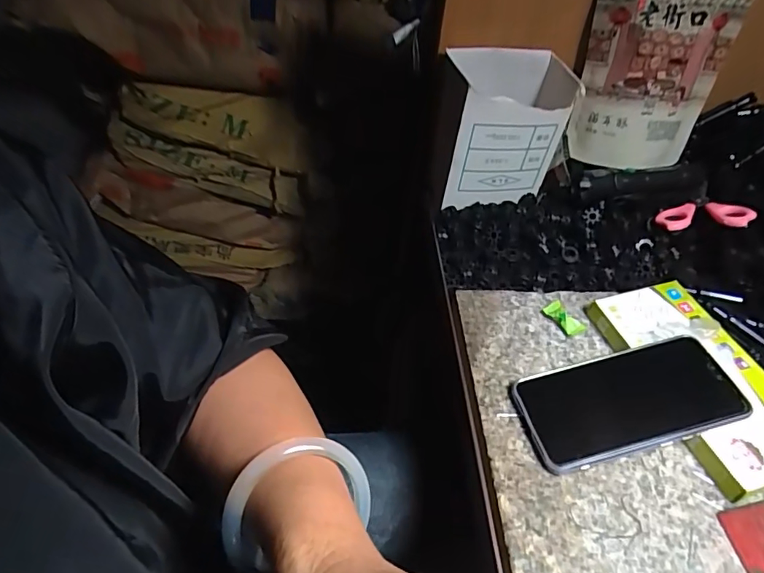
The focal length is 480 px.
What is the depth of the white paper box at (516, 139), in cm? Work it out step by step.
Opposite edges: (501, 47), (501, 203)
Actual span across the line of sight: about 17.1 cm
Apparent span = 203 - 47 = 156 px
Depth = focal length * actual span / apparent span = 480 * 17.1 / 156 = 52.6 cm
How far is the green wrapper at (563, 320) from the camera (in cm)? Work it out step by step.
Opposite edges: (547, 304), (578, 334)
Actual span across the line of sight: about 3.9 cm
Apparent span = sqrt((578 - 547)^2 + (334 - 304)^2) = 43 px
Depth = focal length * actual span / apparent span = 480 * 3.9 / 43 = 43.5 cm
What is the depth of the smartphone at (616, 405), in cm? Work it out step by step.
Opposite edges: (528, 432), (726, 372)
Actual span across the line of sight: about 15.5 cm
Apparent span = sqrt((726 - 528)^2 + (432 - 372)^2) = 207 px
Depth = focal length * actual span / apparent span = 480 * 15.5 / 207 = 35.9 cm
